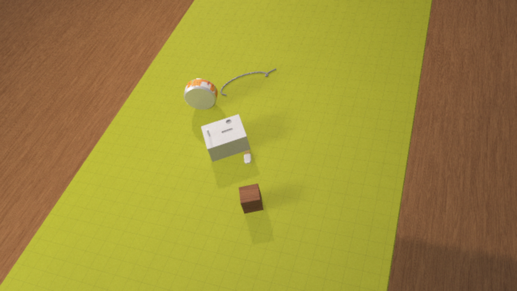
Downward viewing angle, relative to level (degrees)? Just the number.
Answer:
49
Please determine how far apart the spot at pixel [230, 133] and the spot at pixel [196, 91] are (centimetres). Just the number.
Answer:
16.6
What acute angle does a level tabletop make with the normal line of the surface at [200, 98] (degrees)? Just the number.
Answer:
0
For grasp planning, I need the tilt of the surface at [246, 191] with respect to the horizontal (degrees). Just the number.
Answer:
0
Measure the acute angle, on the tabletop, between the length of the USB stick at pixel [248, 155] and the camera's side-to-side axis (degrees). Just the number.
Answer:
85
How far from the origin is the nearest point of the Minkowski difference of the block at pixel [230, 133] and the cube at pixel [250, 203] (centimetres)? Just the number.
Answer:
12.7
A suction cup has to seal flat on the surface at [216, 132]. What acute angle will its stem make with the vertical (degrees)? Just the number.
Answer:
0
